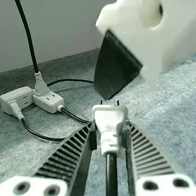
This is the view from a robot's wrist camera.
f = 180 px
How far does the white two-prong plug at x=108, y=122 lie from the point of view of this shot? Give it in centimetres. about 12.3 centimetres
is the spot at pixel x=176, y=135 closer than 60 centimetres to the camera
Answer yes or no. yes
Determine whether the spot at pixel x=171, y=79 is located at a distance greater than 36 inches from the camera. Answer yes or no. no
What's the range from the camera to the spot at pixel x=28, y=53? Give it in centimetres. about 43.8 centimetres
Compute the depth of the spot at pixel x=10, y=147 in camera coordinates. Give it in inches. about 9.6 inches
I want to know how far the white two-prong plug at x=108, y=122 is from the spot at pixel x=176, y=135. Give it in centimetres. about 17.8 centimetres
